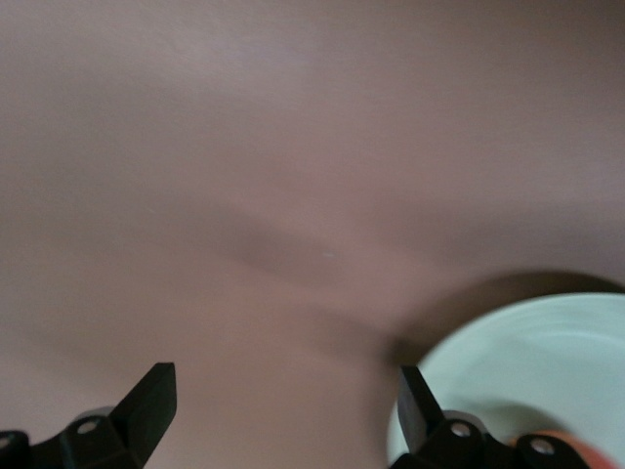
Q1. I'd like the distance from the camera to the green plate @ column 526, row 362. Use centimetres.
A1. 24.9 cm

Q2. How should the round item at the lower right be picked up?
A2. Grip it gently by the rim and keep it level so that nothing on it slides off.

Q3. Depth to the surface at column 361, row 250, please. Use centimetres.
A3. 25.8 cm

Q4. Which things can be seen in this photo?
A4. A plate, two gripper fingers, part of a reddish-orange object and a plain surface

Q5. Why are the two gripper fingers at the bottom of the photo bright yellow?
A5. They aren't yellow; both gripper fingers are black.

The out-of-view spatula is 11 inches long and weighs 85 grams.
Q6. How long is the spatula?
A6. 11 inches

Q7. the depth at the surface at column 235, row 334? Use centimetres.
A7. 29.3 cm

